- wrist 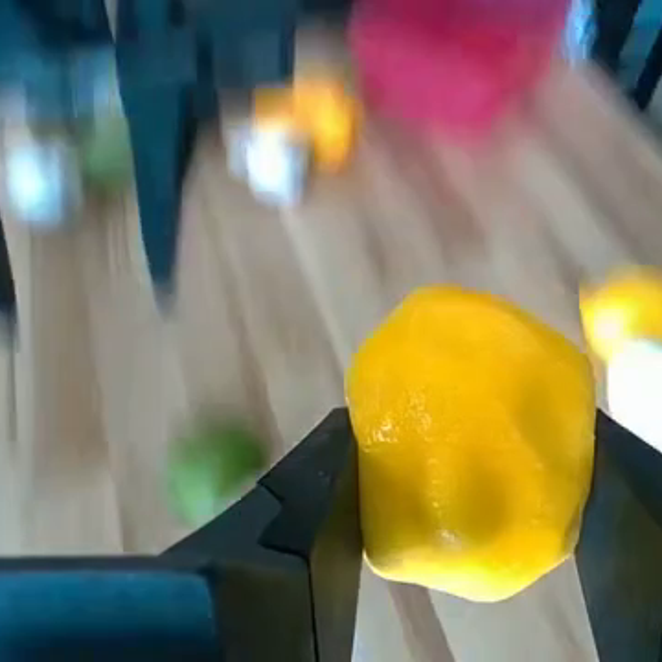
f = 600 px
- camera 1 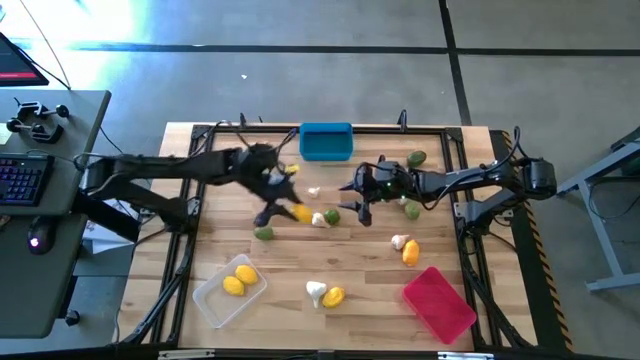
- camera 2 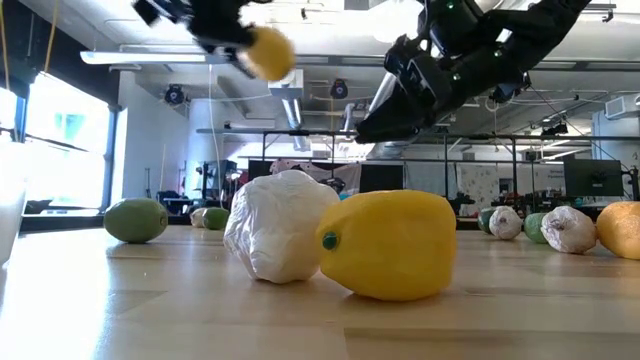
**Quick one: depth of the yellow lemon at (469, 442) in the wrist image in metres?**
0.087 m.

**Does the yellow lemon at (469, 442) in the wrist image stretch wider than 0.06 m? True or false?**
False.

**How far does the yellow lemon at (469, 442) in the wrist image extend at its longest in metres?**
0.050 m.

